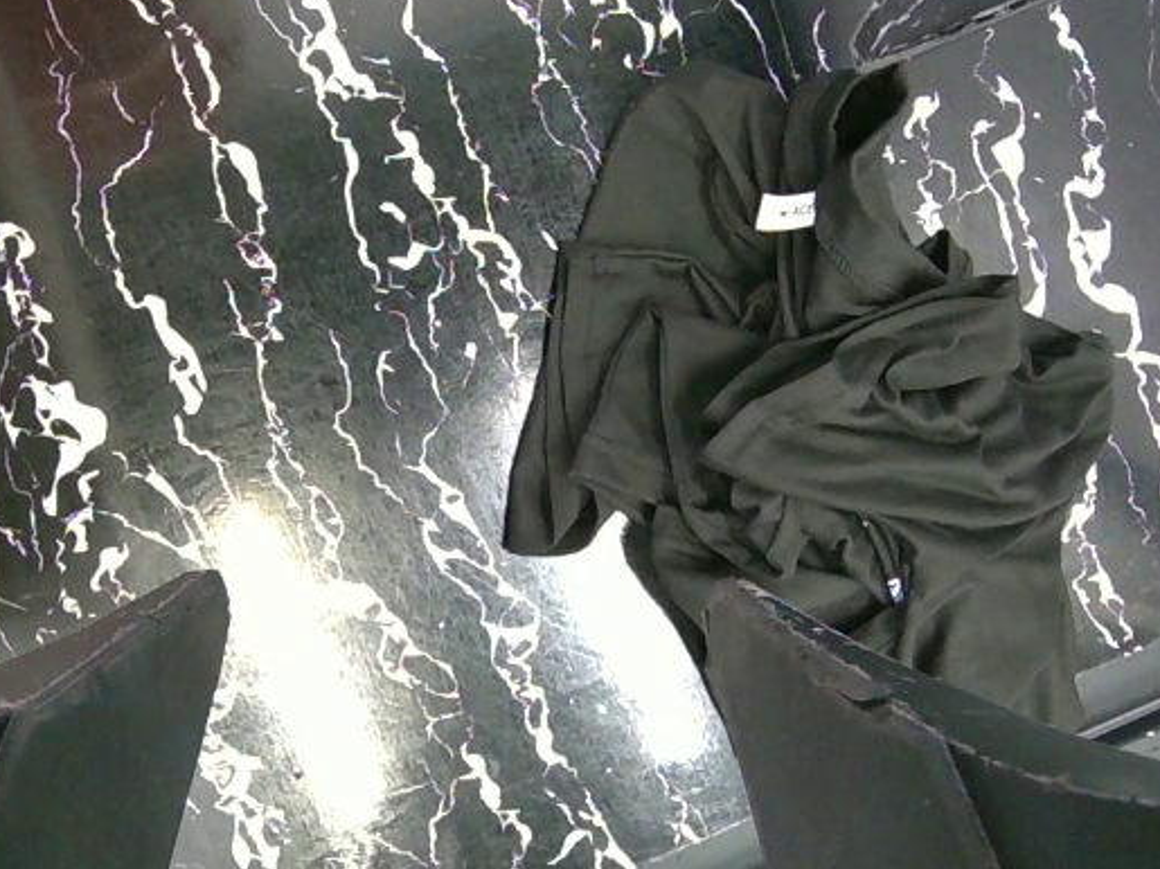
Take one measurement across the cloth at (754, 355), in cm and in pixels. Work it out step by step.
Real size ≈ 26.4 cm
Opposite edges: (552, 317), (1110, 422)
Size in the image = √((1110 - 552)² + (422 - 317)²) = 568 px
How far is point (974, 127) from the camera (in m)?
0.403
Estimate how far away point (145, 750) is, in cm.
11.1
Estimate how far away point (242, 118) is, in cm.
36.8
